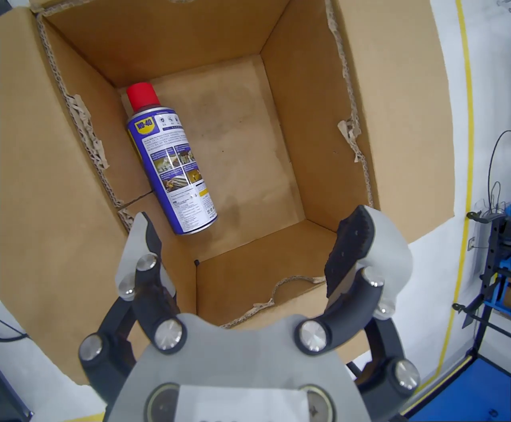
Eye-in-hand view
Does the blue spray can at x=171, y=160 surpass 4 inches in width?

No

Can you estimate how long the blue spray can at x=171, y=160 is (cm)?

~19 centimetres

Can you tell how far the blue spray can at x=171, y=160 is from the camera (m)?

~0.23 metres

